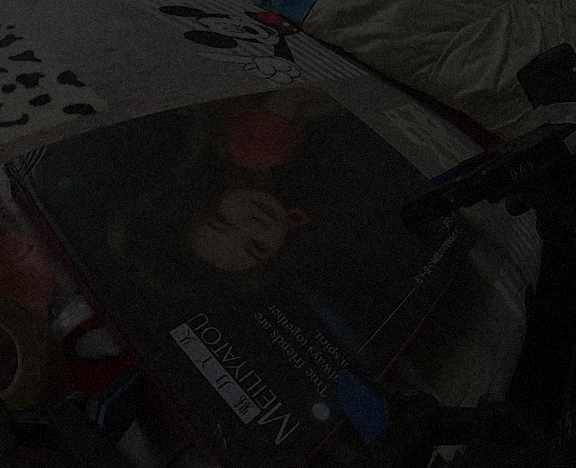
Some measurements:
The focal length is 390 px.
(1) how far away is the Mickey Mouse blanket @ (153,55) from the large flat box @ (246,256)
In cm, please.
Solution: about 27.9cm
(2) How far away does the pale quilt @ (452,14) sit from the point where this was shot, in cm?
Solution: about 50.7cm
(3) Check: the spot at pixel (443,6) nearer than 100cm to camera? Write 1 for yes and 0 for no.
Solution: 1
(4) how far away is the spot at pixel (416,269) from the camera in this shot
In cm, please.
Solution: about 23.0cm
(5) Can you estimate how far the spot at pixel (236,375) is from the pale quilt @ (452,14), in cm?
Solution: about 62.2cm
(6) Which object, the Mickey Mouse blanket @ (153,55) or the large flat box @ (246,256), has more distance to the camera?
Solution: the Mickey Mouse blanket
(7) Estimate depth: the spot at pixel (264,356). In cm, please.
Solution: about 15.1cm
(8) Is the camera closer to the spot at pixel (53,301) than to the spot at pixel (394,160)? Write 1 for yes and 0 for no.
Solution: 1
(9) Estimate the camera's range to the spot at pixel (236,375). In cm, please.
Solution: about 14.0cm
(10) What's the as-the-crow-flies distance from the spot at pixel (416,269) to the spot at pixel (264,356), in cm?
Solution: about 12.3cm
